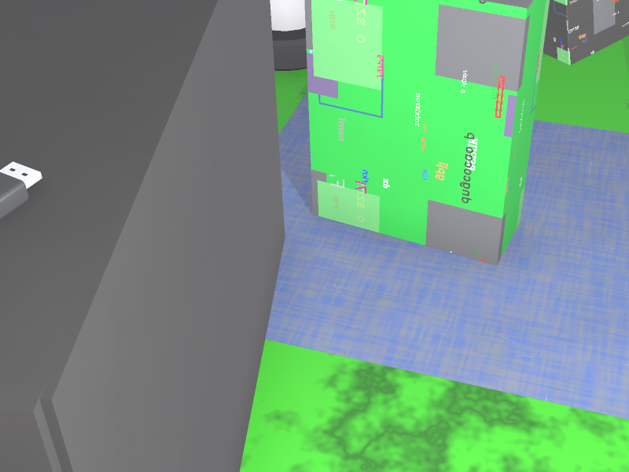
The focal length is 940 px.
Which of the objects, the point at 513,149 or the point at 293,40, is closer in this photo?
the point at 513,149

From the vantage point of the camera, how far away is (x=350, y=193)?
75.7 centimetres

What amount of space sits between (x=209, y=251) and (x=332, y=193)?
30.8 centimetres

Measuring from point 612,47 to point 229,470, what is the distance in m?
0.69

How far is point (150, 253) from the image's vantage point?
35.9 centimetres

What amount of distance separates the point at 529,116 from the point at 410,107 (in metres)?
0.09

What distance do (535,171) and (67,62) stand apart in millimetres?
514

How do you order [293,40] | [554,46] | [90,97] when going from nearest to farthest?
[90,97] → [554,46] → [293,40]

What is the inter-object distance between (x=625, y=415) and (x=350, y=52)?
0.31 metres

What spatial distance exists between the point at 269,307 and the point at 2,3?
303mm

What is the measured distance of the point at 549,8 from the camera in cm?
69.5

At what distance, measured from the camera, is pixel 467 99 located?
2.156ft

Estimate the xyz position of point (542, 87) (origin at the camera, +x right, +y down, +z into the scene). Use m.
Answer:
(0.231, -0.150, 0.948)

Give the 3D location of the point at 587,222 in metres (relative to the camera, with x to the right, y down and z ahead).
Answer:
(0.225, -0.011, 0.772)

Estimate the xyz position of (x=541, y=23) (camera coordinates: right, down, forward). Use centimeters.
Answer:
(15.7, -14.7, 64.8)

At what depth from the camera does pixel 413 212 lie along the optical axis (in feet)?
2.42

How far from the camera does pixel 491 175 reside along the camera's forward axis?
0.69m

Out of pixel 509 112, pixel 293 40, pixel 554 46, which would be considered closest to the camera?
pixel 509 112

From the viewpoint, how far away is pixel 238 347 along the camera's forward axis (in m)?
0.56

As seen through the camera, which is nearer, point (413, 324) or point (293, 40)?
point (413, 324)

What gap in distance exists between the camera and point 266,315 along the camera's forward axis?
680mm

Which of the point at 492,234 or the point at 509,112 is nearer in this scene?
the point at 509,112

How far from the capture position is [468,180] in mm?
697
